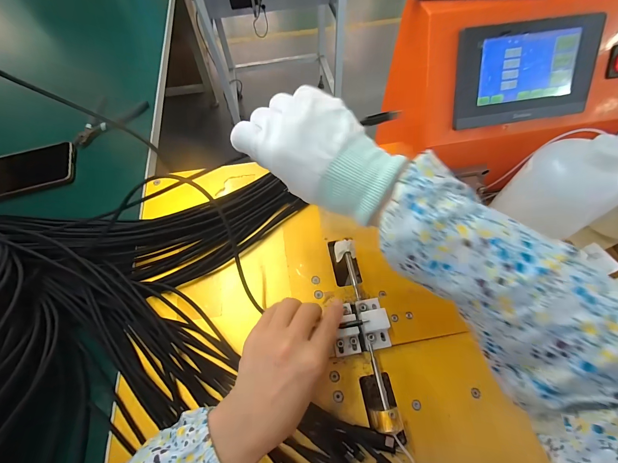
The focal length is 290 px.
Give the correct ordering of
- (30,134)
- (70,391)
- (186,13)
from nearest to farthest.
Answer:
(70,391)
(30,134)
(186,13)

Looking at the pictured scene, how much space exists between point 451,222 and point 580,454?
0.520 ft

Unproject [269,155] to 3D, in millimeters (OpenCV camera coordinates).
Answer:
(-27, -53, 199)

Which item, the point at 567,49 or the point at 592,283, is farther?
the point at 567,49

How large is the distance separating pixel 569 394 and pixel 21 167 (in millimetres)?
743

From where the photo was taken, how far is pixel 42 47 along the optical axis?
1.264 meters

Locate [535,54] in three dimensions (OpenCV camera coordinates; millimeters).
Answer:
(209, -163, 266)

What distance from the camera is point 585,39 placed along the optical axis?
26.6cm

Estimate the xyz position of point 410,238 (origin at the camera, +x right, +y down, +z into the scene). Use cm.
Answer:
(6.6, 0.4, 18.9)

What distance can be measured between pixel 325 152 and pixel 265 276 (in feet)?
0.625

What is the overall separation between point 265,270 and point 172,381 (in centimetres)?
14.3

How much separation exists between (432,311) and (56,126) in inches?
46.82

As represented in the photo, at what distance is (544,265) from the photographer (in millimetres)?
173

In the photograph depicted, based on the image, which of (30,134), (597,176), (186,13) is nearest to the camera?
(597,176)

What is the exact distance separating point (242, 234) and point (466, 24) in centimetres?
30.9

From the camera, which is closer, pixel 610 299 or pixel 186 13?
pixel 610 299

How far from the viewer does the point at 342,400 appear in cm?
27.8

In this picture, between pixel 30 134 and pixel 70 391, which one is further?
pixel 30 134

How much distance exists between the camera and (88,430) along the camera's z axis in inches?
10.54

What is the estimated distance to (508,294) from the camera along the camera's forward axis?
18.0cm

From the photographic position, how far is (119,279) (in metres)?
0.315

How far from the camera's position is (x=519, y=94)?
278 millimetres

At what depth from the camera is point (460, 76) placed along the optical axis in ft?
0.879
